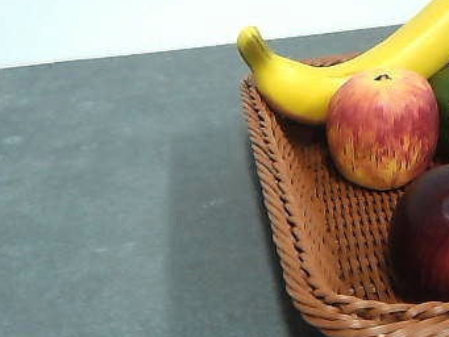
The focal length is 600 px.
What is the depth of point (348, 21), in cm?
71.1
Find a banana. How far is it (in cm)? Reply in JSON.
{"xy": [298, 90], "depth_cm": 39.1}
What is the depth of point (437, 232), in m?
0.263
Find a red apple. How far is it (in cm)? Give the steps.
Pixel: (383, 117)
Edge pixels: (382, 70), (382, 188)
Size in the image = 188 - 70 = 118 px
Actual size: about 7.2 cm
Depth = focal length * actual size / size in the image = 600 * 7.2 / 118 = 36.6 cm
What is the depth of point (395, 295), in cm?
30.0
